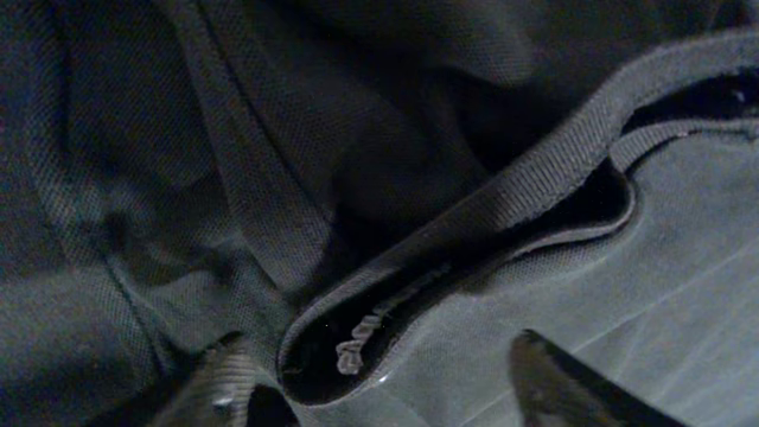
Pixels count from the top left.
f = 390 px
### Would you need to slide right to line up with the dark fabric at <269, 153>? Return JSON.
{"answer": false}

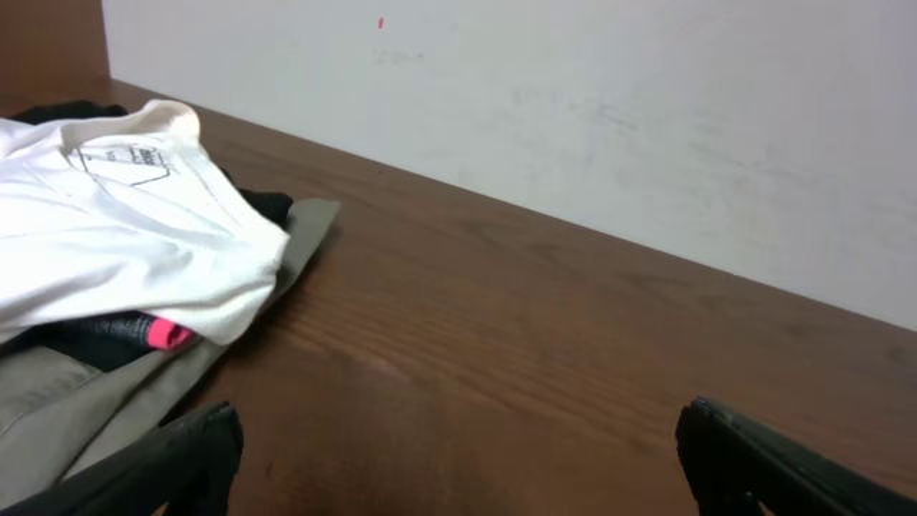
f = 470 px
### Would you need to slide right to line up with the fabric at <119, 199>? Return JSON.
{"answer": false}

